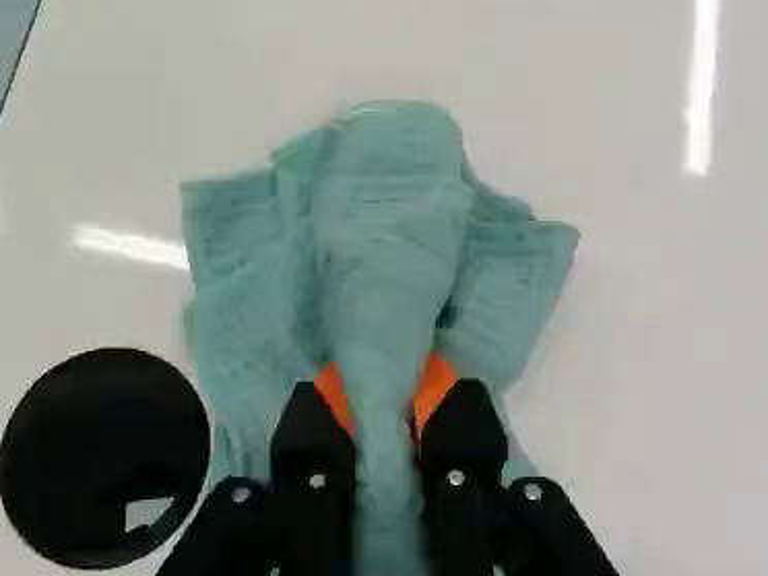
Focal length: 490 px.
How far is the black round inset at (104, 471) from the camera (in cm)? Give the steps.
True span ≈ 8.9 cm
Endpoints: (104, 349), (104, 568)
Apparent span = 568 - 349 = 219 px
Distance from the camera = focal length * true span / apparent span = 490 * 8.9 / 219 = 19.9 cm
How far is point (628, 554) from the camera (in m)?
0.198
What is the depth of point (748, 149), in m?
0.238
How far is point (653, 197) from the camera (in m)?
0.233
